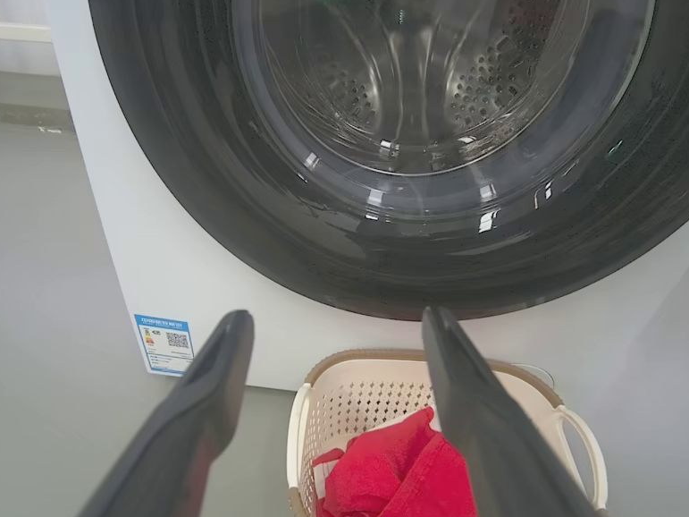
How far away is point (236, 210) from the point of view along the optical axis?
40.6 cm

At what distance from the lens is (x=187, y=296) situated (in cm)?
52.0

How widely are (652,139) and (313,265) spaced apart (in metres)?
0.304

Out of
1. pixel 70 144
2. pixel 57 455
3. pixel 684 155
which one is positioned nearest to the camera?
pixel 684 155

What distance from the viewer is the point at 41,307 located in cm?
74.2

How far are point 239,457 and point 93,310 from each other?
0.396 metres

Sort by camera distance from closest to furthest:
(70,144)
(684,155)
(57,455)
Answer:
1. (684,155)
2. (57,455)
3. (70,144)

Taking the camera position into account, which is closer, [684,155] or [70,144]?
[684,155]

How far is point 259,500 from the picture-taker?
1.672ft

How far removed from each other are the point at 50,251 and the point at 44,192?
0.841ft

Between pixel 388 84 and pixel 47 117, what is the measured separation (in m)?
1.235

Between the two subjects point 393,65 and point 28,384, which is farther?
point 28,384

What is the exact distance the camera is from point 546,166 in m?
0.408

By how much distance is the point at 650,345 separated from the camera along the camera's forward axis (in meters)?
0.800

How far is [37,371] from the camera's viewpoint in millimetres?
635

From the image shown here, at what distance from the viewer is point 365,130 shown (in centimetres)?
43.2

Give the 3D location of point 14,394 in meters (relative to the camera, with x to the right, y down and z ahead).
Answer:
(-0.475, 0.195, 0.599)

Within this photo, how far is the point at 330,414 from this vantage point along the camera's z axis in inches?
21.80

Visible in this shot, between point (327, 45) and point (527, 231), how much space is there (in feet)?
0.808

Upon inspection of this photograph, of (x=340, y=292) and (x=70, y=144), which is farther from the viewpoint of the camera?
(x=70, y=144)

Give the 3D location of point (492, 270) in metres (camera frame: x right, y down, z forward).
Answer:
(0.143, 0.013, 0.418)

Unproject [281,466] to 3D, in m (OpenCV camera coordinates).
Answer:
(-0.080, 0.271, 0.547)

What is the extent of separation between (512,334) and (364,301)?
195mm
